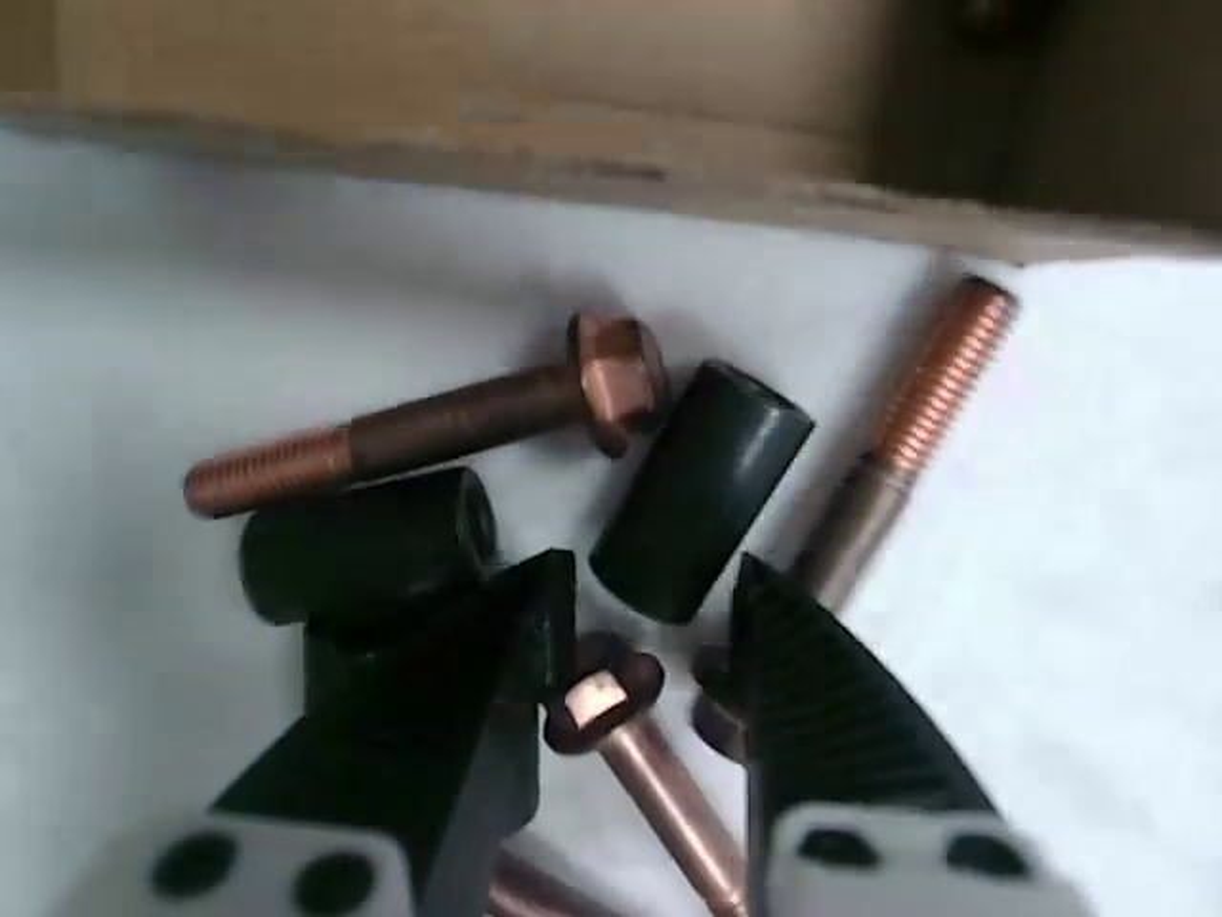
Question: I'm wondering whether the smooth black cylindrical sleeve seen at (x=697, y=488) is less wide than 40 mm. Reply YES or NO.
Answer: YES.

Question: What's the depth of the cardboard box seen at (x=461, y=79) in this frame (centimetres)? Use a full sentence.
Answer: From where the picture was taken, the cardboard box seen at (x=461, y=79) is about 12.6 cm away.

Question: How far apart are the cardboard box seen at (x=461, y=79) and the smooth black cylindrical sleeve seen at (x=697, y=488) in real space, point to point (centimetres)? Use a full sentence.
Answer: The real-world distance between the cardboard box seen at (x=461, y=79) and the smooth black cylindrical sleeve seen at (x=697, y=488) is approximately 6.8 cm.

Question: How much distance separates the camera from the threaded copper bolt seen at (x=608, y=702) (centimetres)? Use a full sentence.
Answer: Along the camera's viewing axis, the threaded copper bolt seen at (x=608, y=702) is 13.1 cm out.

